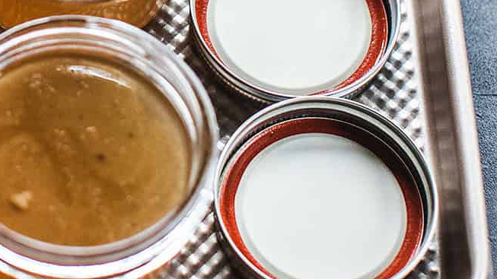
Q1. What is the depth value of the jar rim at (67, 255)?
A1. 0.791m

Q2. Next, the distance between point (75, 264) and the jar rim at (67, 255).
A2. 0.004m

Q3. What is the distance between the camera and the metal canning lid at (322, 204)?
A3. 0.868m

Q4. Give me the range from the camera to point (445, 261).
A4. 0.869m

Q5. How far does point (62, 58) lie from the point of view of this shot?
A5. 0.848m

